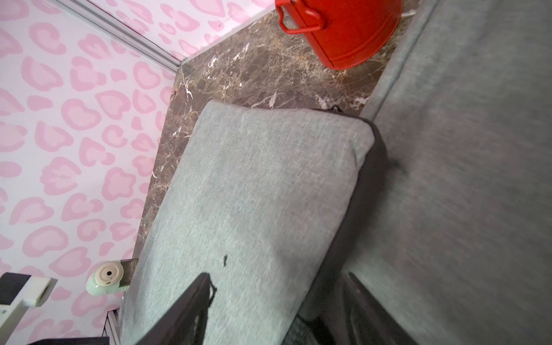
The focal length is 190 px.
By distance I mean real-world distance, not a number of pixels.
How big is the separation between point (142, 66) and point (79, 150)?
27.5cm

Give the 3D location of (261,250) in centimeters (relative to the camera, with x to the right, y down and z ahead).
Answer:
(-0.9, 5.1, 13.7)

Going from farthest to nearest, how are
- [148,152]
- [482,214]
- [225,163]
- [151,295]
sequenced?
[148,152] > [151,295] > [225,163] > [482,214]

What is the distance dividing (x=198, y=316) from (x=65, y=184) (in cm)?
63.5

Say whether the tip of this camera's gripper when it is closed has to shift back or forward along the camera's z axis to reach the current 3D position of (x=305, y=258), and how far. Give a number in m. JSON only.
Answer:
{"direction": "forward", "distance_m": 0.019}

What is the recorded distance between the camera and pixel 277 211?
138 mm

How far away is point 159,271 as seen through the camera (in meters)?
0.24

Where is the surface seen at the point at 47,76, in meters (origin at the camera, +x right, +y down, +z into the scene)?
(-0.520, -0.207, 0.442)

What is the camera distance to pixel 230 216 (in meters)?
0.17

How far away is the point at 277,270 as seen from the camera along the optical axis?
0.409ft

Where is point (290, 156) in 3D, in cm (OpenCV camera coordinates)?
(1.2, -1.2, 14.4)

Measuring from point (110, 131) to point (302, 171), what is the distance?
631mm

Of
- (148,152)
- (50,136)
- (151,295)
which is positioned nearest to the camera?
(151,295)

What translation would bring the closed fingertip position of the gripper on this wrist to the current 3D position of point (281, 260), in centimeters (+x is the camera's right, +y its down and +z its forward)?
(0.4, 0.2, 2.9)

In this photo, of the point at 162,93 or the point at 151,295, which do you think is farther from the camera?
the point at 162,93

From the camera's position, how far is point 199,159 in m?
0.26

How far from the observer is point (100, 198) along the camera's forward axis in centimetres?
53.5

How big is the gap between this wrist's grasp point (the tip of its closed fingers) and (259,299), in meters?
0.04

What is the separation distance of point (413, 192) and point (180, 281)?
0.23 meters

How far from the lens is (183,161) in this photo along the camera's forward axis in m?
0.30

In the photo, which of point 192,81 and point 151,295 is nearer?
point 151,295

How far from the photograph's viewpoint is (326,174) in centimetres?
12.0

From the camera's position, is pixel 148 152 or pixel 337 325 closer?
pixel 337 325

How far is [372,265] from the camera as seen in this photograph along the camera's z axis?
116 mm

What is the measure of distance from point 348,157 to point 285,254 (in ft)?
0.22

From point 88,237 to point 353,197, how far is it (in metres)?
0.70

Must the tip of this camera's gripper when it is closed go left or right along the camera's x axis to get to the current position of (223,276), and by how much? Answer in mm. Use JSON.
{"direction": "left", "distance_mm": 42}
